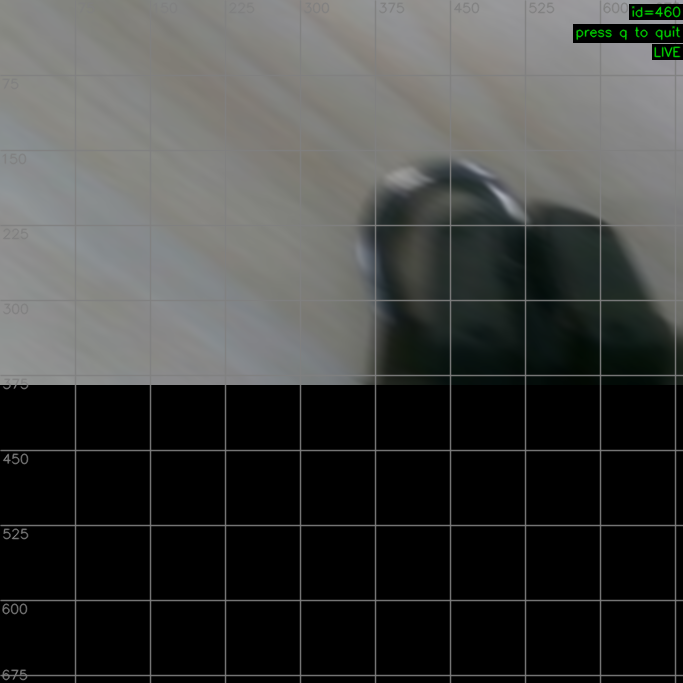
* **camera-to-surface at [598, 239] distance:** 0.09 m
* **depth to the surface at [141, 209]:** 0.12 m
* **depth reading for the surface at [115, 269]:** 0.12 m
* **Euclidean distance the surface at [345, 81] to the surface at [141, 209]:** 0.03 m
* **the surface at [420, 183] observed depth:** 0.11 m
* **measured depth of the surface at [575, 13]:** 0.10 m
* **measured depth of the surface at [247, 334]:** 0.11 m
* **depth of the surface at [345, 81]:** 0.11 m
